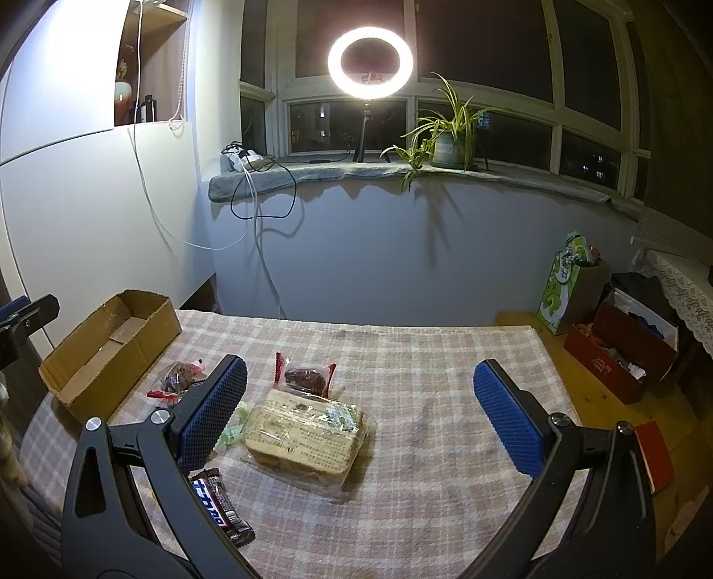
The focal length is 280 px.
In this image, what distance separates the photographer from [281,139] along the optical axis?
51.29 inches

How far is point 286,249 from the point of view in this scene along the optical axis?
804 mm

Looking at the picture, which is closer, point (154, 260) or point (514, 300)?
point (154, 260)

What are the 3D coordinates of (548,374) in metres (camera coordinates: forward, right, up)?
(0.295, 0.262, -0.128)

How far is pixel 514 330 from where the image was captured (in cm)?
38.8

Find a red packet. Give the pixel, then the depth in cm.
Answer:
(308, 379), 28.6 cm

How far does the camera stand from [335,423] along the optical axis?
23.7cm

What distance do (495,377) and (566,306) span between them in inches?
31.68

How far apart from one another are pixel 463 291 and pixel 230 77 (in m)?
1.132

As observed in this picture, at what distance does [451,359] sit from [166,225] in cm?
74.0

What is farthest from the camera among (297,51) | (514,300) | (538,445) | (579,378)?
(297,51)

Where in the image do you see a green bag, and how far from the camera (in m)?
[566, 290], 0.650 m

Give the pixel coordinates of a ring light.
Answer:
(371, 63)

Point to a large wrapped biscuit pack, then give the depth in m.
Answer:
(308, 434), 0.225 m

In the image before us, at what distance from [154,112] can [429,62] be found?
1.296m

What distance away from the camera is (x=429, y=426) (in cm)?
25.9

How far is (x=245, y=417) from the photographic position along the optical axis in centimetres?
26.7

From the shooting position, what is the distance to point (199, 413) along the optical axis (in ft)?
0.218

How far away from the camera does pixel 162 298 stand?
0.374 metres

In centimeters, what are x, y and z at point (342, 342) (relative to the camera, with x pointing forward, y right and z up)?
(38.5, -2.3, -8.6)

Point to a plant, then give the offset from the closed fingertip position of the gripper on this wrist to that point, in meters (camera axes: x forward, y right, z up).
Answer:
(450, 143), offset (0.489, 0.239, 0.396)

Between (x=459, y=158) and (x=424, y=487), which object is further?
(x=459, y=158)

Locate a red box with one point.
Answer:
(628, 352)
